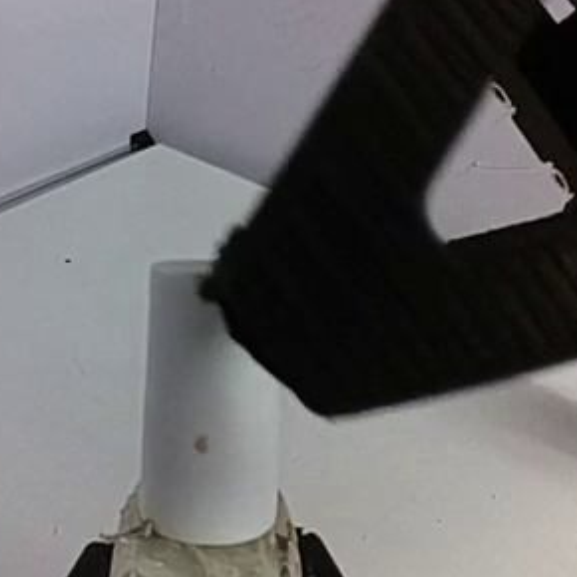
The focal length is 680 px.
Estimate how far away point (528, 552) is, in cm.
38.5
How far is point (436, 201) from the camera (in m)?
0.71
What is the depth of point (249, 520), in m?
0.08
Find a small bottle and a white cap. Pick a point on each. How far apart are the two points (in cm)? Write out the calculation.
Small bottle: at (205, 570), depth ≈ 7.4 cm
White cap: at (213, 408), depth ≈ 7.5 cm
Difference across the image ≈ 2.1 cm
Depth difference = 7.5 - 7.4 = 0.1 cm
Total distance = √(difference across the image² + depth difference²) = √(2.1² + 0.1²) = 2.1 cm
